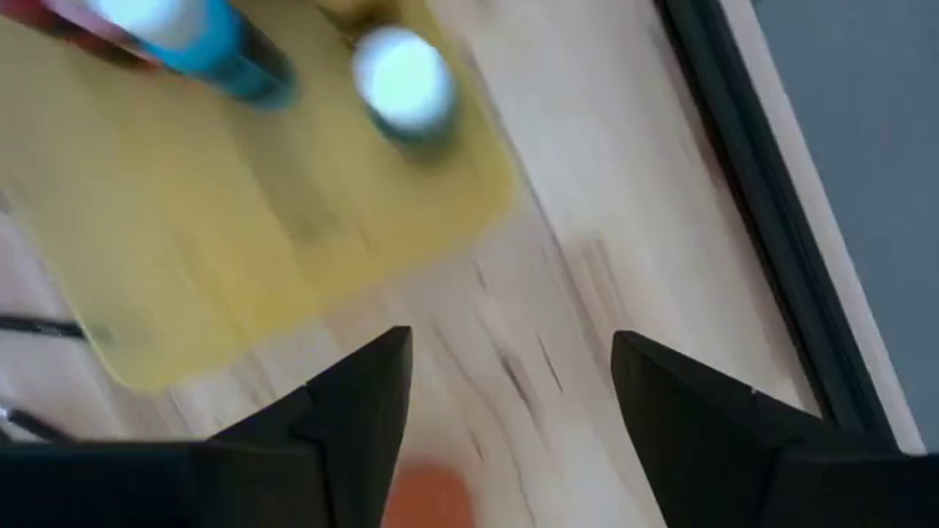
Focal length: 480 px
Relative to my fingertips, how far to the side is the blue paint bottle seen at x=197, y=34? Left by 10.7 cm.
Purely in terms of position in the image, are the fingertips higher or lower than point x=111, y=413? Higher.
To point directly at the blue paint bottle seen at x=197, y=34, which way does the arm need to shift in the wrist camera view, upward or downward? Up.
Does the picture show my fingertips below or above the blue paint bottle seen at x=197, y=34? Below.
